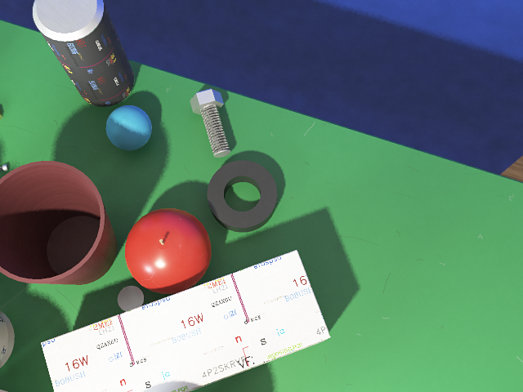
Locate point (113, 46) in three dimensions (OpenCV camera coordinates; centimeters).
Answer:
(-11.9, -12.0, 54.4)

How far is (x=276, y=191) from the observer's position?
0.582 m

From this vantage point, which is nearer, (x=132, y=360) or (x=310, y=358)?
(x=132, y=360)

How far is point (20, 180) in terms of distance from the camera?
503 mm

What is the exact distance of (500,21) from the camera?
934 millimetres

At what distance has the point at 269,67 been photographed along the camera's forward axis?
1.311 metres

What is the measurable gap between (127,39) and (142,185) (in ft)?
2.898

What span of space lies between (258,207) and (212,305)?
0.108 meters

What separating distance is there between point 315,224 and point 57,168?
0.225m

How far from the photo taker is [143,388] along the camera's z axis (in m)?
0.490

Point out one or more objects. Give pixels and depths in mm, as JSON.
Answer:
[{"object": "box", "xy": [194, 334], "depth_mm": 500}, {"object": "can", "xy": [87, 48], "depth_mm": 513}]

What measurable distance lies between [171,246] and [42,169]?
0.368 ft

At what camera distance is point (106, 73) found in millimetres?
561

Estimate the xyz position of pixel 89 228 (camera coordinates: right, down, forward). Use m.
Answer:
(-0.150, 0.028, 0.588)

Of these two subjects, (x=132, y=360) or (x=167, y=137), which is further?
(x=167, y=137)

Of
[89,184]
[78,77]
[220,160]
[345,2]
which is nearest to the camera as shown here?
[89,184]

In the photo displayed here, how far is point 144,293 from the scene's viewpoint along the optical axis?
0.578 metres

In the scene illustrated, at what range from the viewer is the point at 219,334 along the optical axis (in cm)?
50.0
